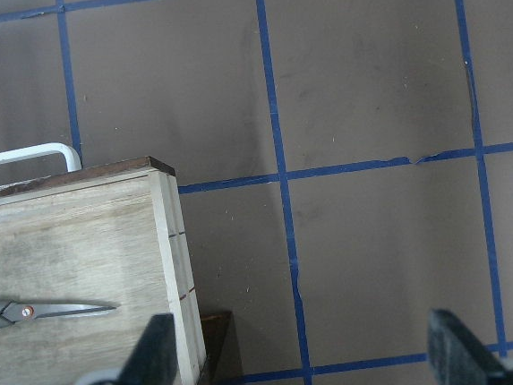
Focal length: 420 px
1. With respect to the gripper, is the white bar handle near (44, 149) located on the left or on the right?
left
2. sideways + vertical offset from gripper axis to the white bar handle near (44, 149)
11.0 in left, 1.9 in up
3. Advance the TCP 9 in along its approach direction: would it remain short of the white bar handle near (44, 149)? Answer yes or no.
Yes
